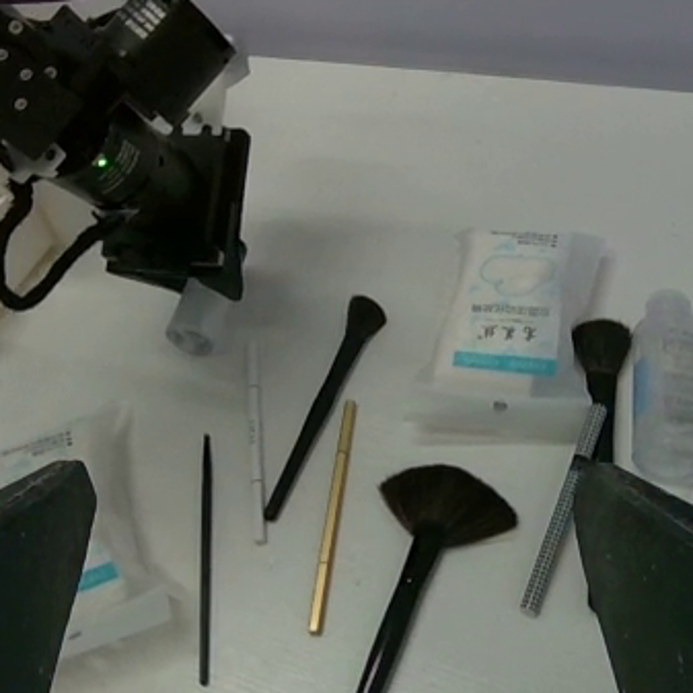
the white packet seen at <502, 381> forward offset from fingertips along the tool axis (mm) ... 228
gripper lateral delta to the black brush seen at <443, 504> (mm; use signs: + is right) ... 65
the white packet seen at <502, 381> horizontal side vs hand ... right
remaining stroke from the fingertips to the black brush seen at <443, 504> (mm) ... 163
